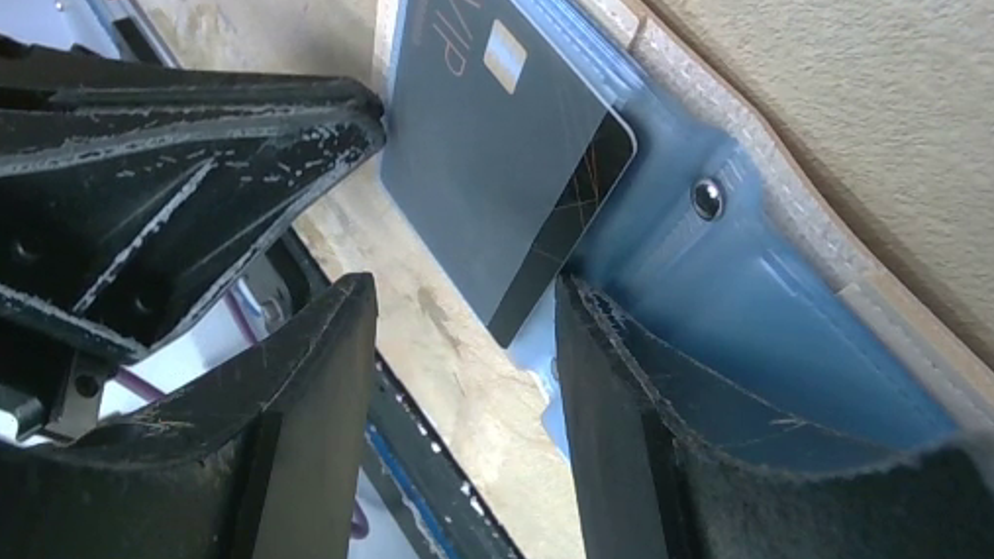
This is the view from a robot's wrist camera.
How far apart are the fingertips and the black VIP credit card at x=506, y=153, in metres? 0.03 m
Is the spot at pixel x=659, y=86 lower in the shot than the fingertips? no
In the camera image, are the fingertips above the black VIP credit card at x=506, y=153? no
